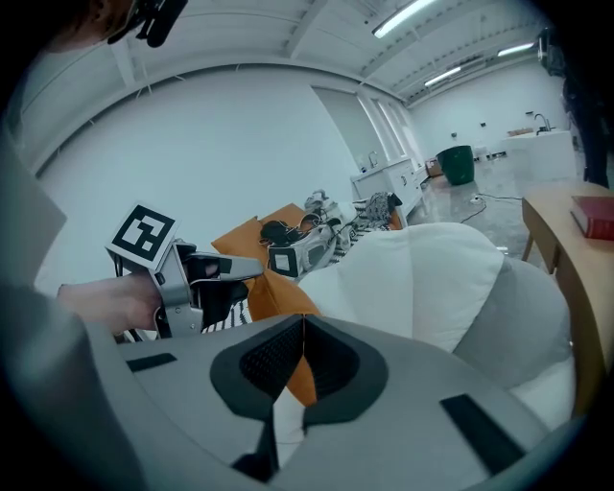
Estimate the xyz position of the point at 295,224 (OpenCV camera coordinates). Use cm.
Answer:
(-8.7, -13.6, 110.5)

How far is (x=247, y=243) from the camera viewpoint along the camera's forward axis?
3.084 ft

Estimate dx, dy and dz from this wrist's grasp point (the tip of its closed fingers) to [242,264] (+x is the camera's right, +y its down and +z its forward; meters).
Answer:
(-0.073, -0.026, 0.065)

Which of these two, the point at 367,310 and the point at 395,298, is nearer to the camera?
the point at 395,298

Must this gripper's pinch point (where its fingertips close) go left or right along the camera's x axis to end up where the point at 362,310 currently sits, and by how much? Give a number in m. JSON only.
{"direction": "right", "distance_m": 0.175}

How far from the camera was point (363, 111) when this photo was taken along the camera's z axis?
2.264 meters

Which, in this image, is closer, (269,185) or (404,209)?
(269,185)

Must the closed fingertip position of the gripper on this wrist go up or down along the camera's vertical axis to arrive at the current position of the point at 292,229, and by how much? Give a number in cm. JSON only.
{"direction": "up", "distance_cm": 13.2}

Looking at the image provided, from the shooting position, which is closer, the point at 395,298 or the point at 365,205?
the point at 395,298

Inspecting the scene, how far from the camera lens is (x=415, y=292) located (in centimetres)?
31.5

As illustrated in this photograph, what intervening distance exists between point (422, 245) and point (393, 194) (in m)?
0.762

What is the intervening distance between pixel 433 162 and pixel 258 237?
4.783 m

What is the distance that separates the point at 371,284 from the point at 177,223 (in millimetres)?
440

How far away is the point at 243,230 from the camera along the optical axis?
0.991 meters

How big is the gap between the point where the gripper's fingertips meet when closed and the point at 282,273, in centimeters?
65.9

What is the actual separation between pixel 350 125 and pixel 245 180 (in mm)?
2101

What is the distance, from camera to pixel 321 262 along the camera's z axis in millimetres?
714

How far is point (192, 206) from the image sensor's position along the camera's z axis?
932mm

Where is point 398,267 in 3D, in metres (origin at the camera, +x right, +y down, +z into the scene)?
(0.248, 0.066, 0.351)

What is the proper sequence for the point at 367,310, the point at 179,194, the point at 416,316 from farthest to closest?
1. the point at 179,194
2. the point at 367,310
3. the point at 416,316

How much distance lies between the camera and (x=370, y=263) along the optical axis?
39.7 centimetres

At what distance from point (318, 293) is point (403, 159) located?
2023mm

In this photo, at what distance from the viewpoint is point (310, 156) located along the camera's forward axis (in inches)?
56.26

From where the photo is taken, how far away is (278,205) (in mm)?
1255

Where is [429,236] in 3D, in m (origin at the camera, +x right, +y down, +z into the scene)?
(0.317, -0.016, 0.309)

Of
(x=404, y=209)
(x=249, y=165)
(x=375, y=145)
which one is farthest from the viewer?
(x=375, y=145)

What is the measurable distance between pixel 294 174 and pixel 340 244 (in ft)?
2.927
